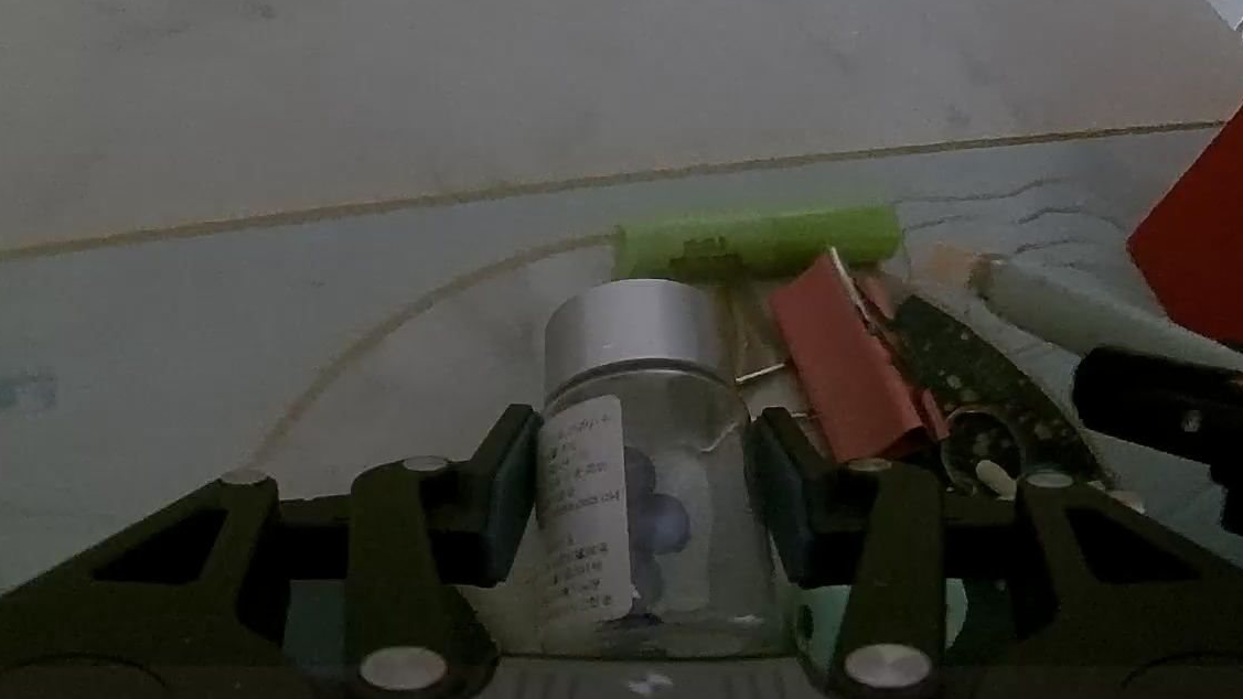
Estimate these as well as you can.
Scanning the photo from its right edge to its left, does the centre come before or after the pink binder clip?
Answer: After
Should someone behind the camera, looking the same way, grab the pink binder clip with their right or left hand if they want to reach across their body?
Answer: Left
